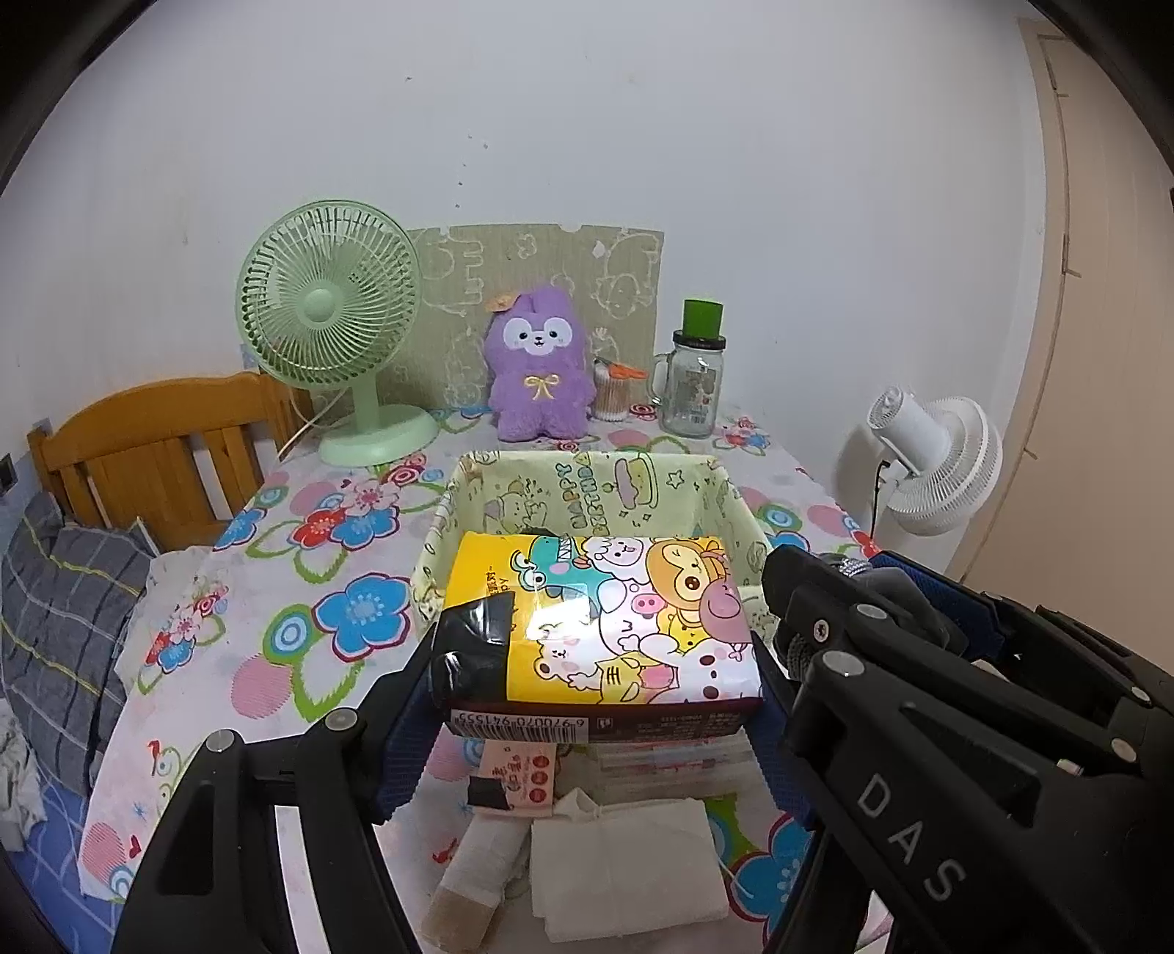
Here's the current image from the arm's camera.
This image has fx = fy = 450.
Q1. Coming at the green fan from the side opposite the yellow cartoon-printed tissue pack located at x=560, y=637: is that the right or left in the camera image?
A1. left

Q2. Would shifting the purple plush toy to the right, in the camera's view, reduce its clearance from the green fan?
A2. no

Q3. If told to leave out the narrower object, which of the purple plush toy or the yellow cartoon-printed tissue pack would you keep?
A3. the purple plush toy

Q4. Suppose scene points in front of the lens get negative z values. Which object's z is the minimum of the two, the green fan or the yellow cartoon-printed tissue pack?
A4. the green fan

